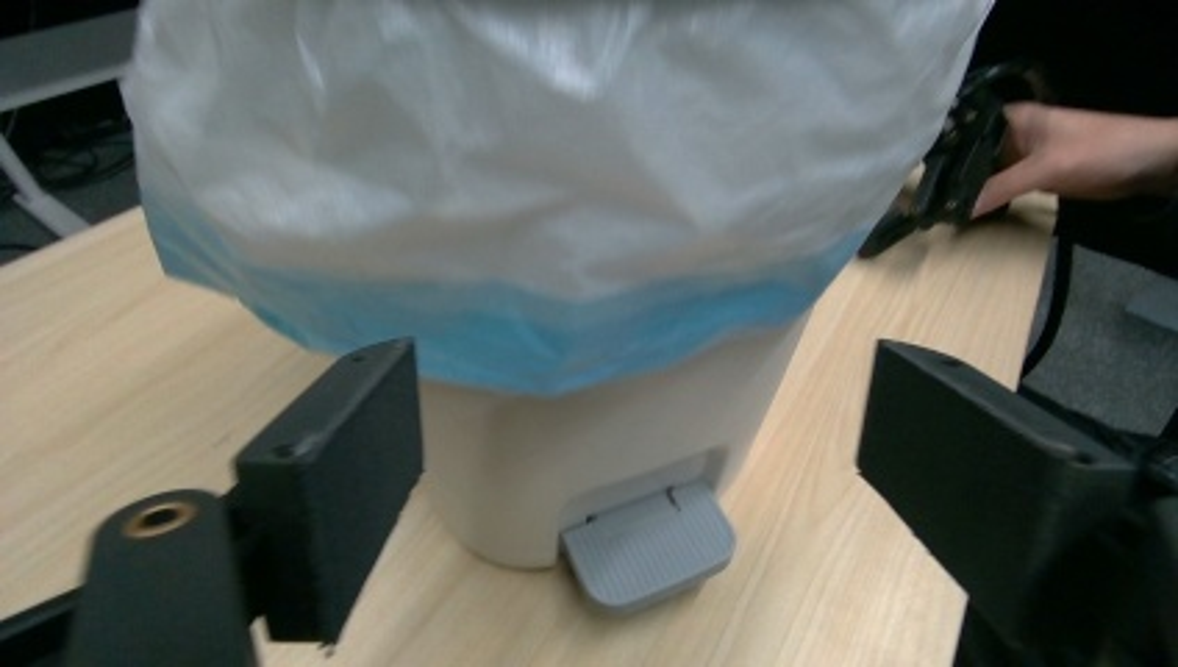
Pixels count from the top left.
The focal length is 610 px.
If a gradient fades the image to black at its bottom edge, which of the blue-white bag liner at (565, 187) or the grey push button at (651, 546) would be dimmed more?
the grey push button
Suppose you list the objects from nearest to farthest relative to the camera. Is the grey push button at (651, 546) listed later than the blue-white bag liner at (565, 187)?
yes
